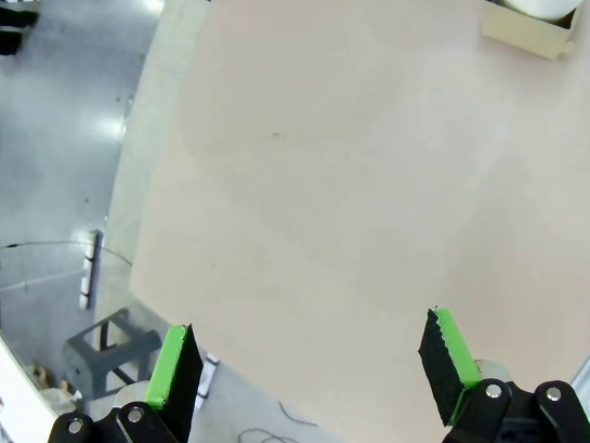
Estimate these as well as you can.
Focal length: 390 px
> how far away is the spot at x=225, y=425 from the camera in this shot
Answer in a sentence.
In camera coordinates, the spot at x=225, y=425 has a depth of 177.7 cm.
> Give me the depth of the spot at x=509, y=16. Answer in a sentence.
Measured from the camera, the spot at x=509, y=16 is 26.5 cm away.
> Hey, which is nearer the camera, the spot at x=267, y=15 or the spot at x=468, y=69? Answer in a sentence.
Between the spot at x=267, y=15 and the spot at x=468, y=69, the one that comes first in depth is the spot at x=468, y=69.
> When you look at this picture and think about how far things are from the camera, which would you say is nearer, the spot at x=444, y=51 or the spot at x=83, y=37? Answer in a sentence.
Of the two, the spot at x=444, y=51 and the spot at x=83, y=37, the one nearest the camera is the spot at x=444, y=51.
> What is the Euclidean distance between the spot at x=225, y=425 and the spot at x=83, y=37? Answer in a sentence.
The Euclidean distance from the spot at x=225, y=425 to the spot at x=83, y=37 measures 232.6 cm.
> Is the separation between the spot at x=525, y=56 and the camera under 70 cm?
yes
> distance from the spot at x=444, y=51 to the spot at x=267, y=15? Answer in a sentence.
The spot at x=444, y=51 and the spot at x=267, y=15 sit about 21.9 cm from each other.
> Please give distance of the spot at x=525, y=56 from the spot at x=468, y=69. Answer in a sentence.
The direct distance between the spot at x=525, y=56 and the spot at x=468, y=69 works out to 6.4 cm.
